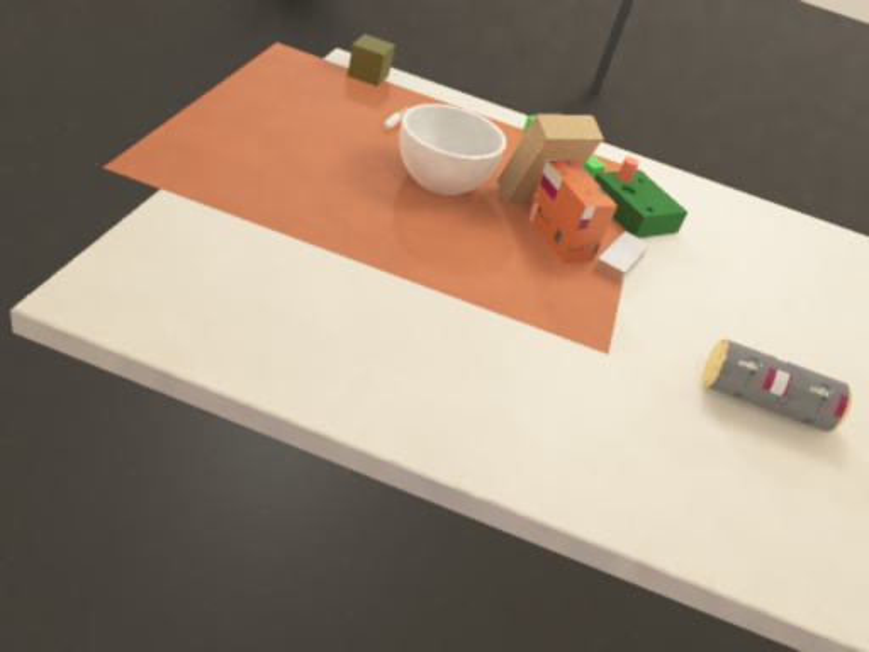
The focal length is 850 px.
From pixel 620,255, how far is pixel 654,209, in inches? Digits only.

4.4

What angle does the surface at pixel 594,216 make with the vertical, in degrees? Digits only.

0

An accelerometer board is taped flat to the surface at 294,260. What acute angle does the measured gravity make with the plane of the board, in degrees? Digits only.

90

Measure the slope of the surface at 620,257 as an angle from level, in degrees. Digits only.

1

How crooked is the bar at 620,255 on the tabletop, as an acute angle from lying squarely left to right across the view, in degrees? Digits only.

57

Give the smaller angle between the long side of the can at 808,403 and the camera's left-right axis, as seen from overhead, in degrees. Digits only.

17

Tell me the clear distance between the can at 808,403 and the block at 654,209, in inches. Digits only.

9.0

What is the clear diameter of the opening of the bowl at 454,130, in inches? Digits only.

4.7

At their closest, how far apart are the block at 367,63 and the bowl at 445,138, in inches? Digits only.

7.2

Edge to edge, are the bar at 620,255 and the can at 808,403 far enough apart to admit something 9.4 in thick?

No.

